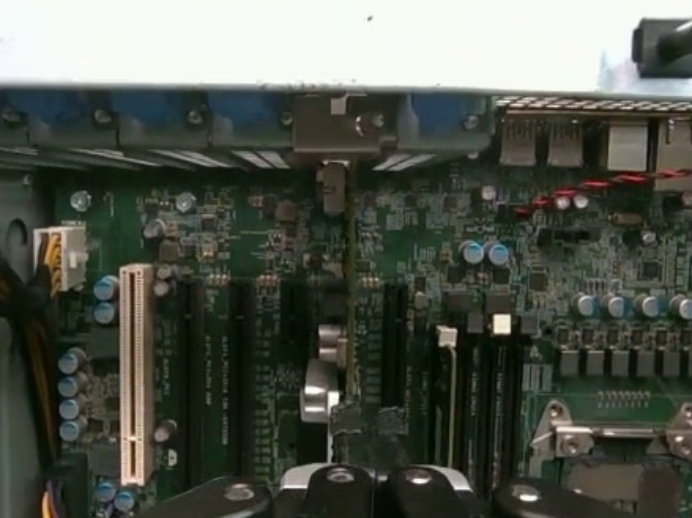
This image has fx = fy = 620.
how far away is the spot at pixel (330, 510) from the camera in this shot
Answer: Roughly 0.098 metres.
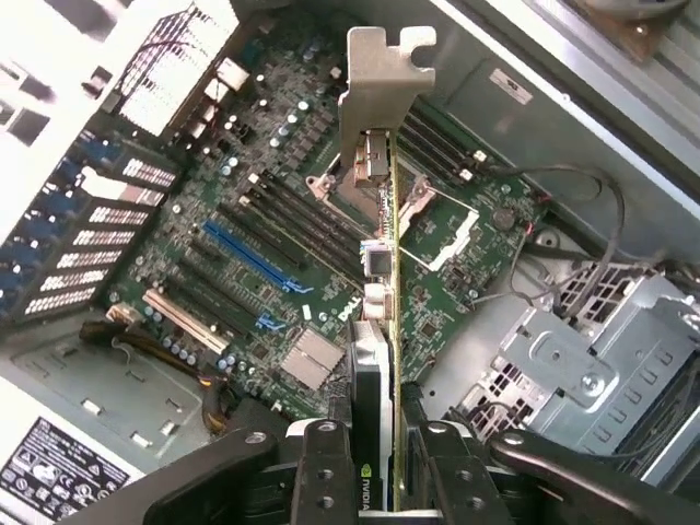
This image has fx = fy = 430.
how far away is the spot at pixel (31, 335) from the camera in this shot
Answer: Roughly 0.302 metres.
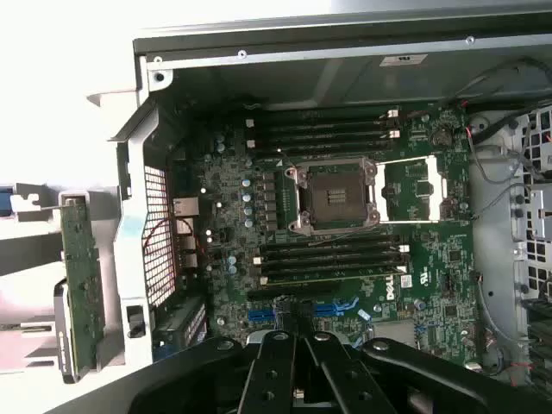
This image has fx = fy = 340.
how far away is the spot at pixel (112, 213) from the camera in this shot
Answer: Roughly 0.366 metres.
